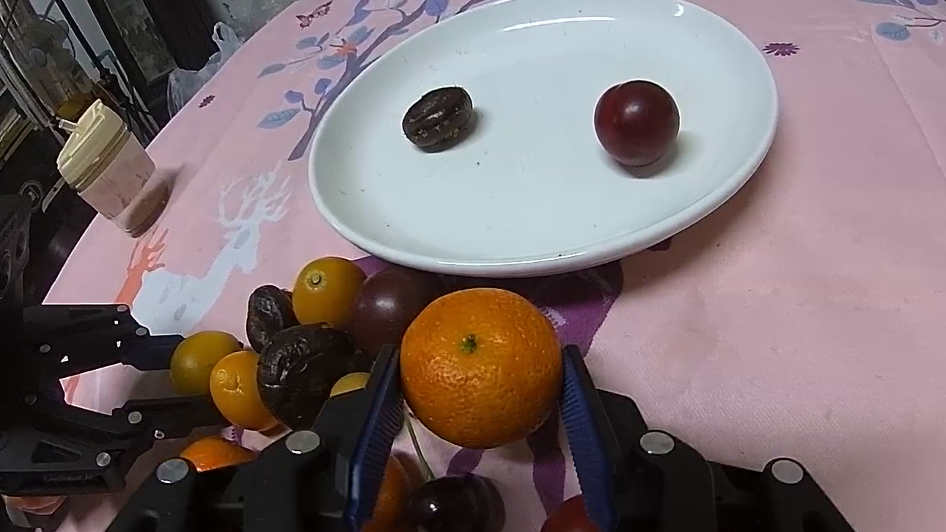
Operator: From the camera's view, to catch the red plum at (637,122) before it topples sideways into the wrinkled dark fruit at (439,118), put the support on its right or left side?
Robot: Left
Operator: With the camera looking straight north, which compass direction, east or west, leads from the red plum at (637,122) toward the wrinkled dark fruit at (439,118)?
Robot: West
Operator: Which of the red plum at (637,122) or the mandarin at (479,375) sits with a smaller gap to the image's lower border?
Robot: The mandarin
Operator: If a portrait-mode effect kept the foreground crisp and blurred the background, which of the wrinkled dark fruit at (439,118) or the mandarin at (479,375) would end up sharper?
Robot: The mandarin
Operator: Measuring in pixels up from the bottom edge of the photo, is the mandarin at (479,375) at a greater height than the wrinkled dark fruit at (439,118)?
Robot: No
